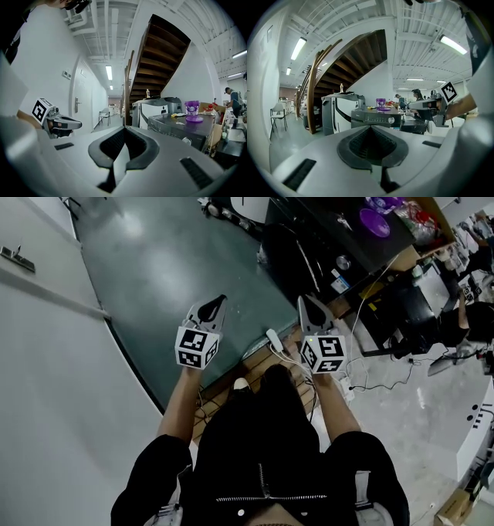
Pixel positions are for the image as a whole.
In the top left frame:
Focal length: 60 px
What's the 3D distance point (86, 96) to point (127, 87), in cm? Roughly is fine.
about 133 centimeters
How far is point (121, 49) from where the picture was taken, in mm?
about 1442 millimeters
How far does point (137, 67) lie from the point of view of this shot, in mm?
about 1270 millimeters
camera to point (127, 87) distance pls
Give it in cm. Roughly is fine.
about 202 centimeters
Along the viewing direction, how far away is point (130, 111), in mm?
about 2280 millimeters
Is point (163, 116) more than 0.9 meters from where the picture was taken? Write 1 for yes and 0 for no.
0
